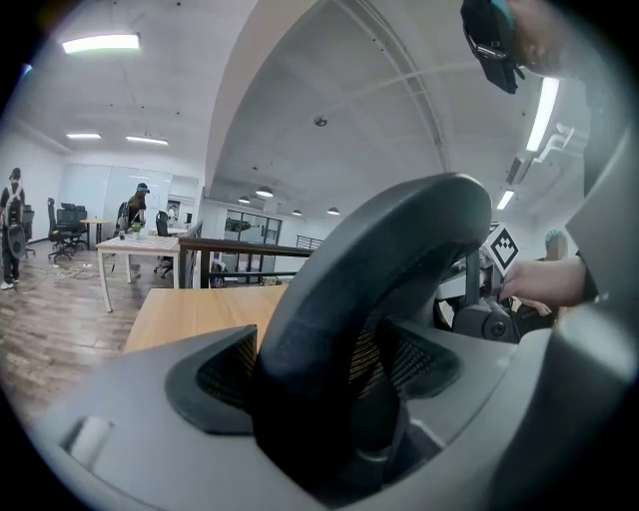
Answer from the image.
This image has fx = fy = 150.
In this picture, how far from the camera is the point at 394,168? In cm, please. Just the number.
331
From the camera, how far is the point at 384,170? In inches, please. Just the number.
138
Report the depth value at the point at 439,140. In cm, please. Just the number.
193
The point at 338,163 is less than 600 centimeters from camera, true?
Yes.
